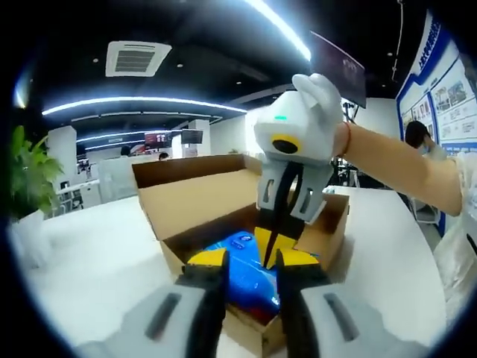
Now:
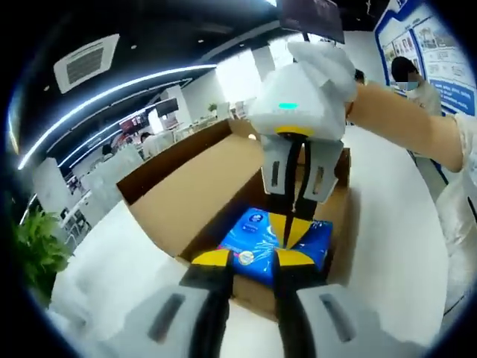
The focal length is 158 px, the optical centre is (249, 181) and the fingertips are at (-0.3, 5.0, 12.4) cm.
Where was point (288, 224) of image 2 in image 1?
[272, 239]
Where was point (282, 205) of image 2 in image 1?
[269, 222]
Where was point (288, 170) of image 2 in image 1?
[280, 189]
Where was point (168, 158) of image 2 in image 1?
[182, 168]
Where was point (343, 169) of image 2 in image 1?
[339, 214]
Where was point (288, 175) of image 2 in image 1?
[279, 194]
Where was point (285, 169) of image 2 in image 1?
[278, 188]
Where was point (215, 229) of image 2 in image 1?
[205, 235]
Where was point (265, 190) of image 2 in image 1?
[257, 205]
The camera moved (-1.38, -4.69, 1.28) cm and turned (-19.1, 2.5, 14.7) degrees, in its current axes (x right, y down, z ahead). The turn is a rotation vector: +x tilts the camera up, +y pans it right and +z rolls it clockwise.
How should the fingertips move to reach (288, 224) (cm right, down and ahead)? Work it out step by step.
Match in image 1: (272, 239)
Lens distortion: small
Without the rotation = (272, 239) rotated by (19.1, -2.5, -14.7) degrees = (271, 178)
Disparity in y = 178 - 224 = -46 px
Pixels from centre = 178 - 181 = -3 px
Depth = (focal length × move down - pixels from centre × move ahead) / disparity = (158 × (-4.69) - (-3) × 1.28) / (-46) = (-741.02 - (-3.84)) / (-46) = -737.18 / (-46) = 16.0 cm
Right of the camera ≈ 4.2 cm
Down from the camera ≈ 4.5 cm
Offset = (right, down, depth) - fingertips = (4.2, 4.5, 16.0) - (-0.3, 5.0, 12.4) = (4.5, -0.5, 3.6) cm
Between the fingers? no
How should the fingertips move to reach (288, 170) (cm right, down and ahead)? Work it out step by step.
Match in image 1: (280, 189)
Lens distortion: small
Without the rotation = (280, 189) rotated by (19.1, -2.5, -14.7) degrees = (268, 128)
Disparity in y = 128 - 170 = -42 px
Pixels from centre = 128 - 181 = -53 px
Depth = (focal length × move down - pixels from centre × move ahead) / disparity = (158 × (-4.69) - (-53) × 1.28) / (-42) = (-741.02 - (-67.84)) / (-42) = -673.18 / (-42) = 16.0 cm
Right of the camera ≈ 4.1 cm
Down from the camera ≈ -1.2 cm
Offset = (right, down, depth) - fingertips = (4.1, -1.2, 16.0) - (-0.3, 5.0, 12.4) = (4.4, -6.2, 3.6) cm
Between the fingers? no
